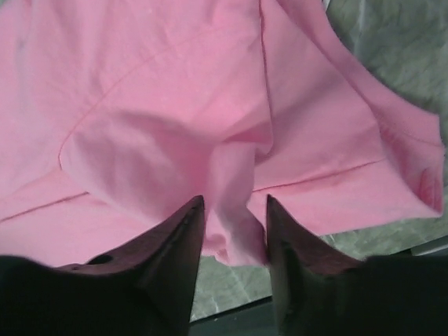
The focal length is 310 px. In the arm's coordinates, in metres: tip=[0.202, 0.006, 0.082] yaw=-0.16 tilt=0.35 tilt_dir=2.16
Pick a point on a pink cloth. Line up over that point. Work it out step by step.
Pink cloth: pixel (143, 94)
Where the gripper would land: (260, 139)
Error right in the image ~ -0.082 m
Error up in the image ~ 0.020 m
Image right, in the arm's axes = (cos(yaw), sin(yaw)) = (cos(-0.16), sin(-0.16)) = (0.987, -0.159)
Image up, in the arm's axes = (-sin(yaw), cos(yaw)) = (0.159, 0.987)
Move = error right * image right + error up * image up = -0.082 * (0.987, -0.159) + 0.020 * (0.159, 0.987) = (-0.078, 0.033) m
New position = tip + move = (0.202, 0.006) + (-0.078, 0.033) = (0.124, 0.039) m
Length of the move = sqrt((-0.078)**2 + 0.033**2) = 0.085 m
Lined up before moving (within 0.02 m)? 0.085 >= 0.02, so no
